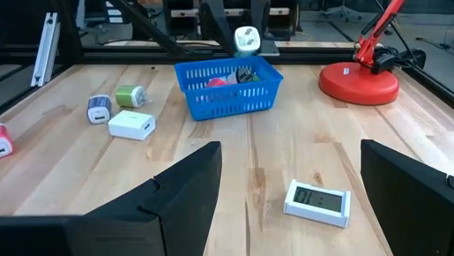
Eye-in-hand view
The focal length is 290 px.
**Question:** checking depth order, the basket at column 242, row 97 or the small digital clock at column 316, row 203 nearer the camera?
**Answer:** The small digital clock.

